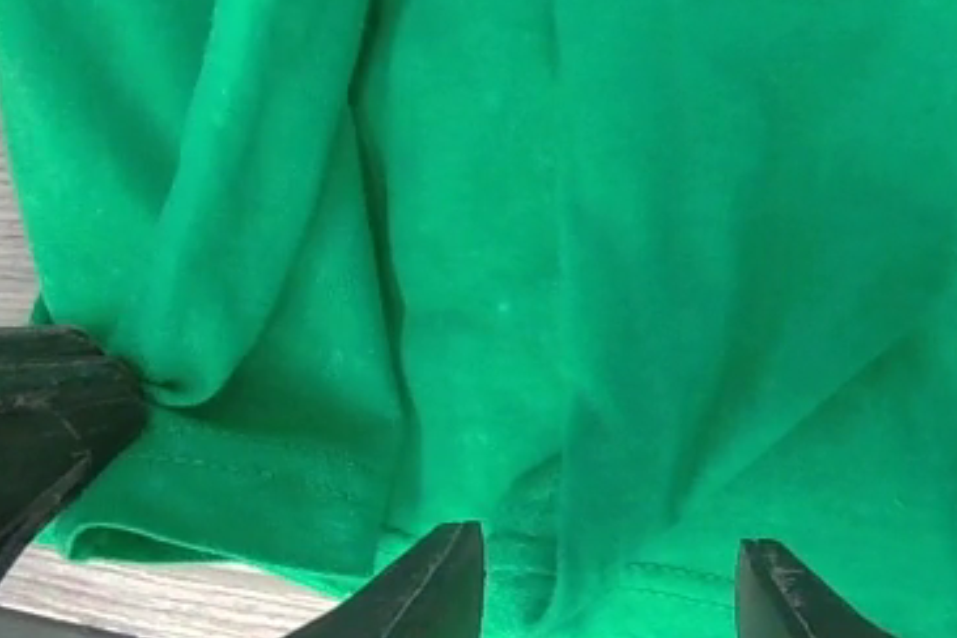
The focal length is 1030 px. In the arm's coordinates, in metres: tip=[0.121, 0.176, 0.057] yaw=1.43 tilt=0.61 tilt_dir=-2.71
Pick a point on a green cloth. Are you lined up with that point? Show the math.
Green cloth: pixel (639, 189)
Going straight down, the gripper lands at: (657, 497)
Offset right in the picture ≈ -0.005 m
Offset up in the picture ≈ 0.050 m
Picture right, in the arm's axes = (cos(yaw), sin(yaw)) = (cos(1.43), sin(1.43)) = (0.140, 0.990)
Picture up, in the arm's axes = (-sin(yaw), cos(yaw)) = (-0.990, 0.140)
Move = offset right × picture right + offset up × picture up = -0.005 × (0.140, 0.990) + 0.050 × (-0.990, 0.140) = (-0.050, 0.002) m
New position = tip + move = (0.121, 0.176) + (-0.050, 0.002) = (0.071, 0.178) m
Distance to move = √((-0.050)² + 0.002²) = 0.050 m
Lined up (within 0.02 m)? 0.050 ≥ 0.02, so no
